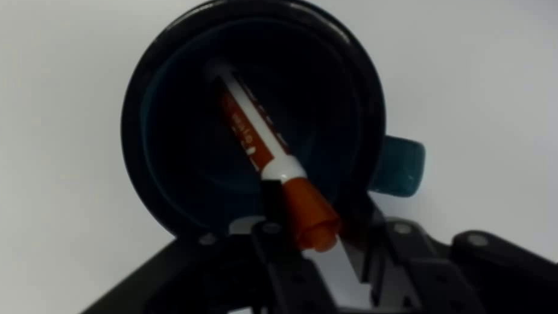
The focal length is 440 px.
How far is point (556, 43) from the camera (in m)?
0.25
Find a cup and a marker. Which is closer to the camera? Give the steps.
Cup: at (131, 118), depth ≈ 16.2 cm
Marker: at (255, 121), depth ≈ 18.9 cm
Depths: 16.2 < 18.9
Closer to the camera: cup
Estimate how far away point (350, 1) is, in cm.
25.1
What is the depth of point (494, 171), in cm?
26.3
